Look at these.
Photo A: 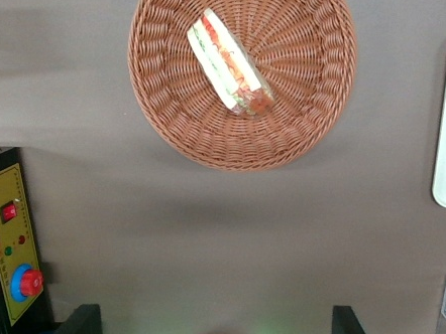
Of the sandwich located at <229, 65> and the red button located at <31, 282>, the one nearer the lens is the sandwich.
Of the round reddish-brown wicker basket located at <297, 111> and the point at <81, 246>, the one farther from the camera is the point at <81, 246>.
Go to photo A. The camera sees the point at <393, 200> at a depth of 60.3 centimetres.
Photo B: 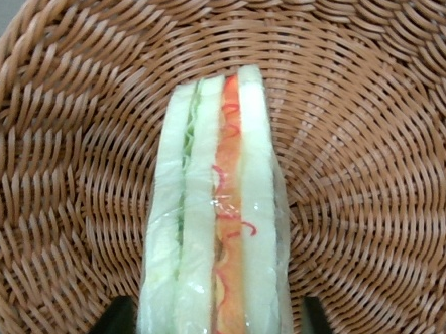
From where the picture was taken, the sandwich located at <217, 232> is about 14.3 centimetres away.
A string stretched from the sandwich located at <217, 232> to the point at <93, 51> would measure 11.9 centimetres.
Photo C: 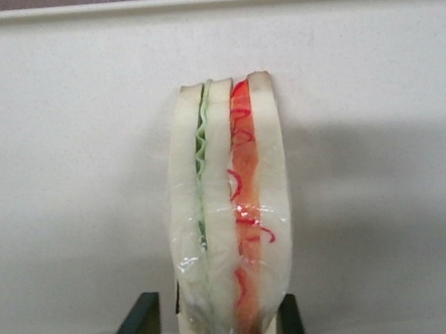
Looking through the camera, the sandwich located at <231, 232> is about 13.9 centimetres away.
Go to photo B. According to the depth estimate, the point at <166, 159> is 16.9 centimetres from the camera.
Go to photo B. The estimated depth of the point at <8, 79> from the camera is 18.6 centimetres.
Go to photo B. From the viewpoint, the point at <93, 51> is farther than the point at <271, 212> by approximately 5.5 centimetres.
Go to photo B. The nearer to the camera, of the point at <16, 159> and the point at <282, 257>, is the point at <282, 257>.
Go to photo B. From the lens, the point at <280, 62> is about 21.0 centimetres away.
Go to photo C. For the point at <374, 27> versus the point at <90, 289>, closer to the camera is the point at <374, 27>.
